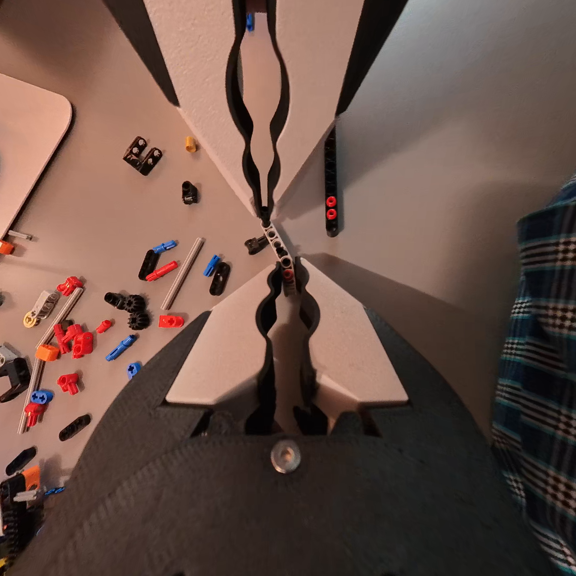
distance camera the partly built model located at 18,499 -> About 14.6 centimetres.
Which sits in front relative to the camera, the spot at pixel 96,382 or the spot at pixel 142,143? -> The spot at pixel 96,382.
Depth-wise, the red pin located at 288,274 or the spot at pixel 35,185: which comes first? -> The red pin located at 288,274.
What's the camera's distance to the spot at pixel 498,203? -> About 13.5 centimetres.
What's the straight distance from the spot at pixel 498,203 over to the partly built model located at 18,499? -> About 33.1 centimetres.
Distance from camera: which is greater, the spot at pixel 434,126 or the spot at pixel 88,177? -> The spot at pixel 88,177.
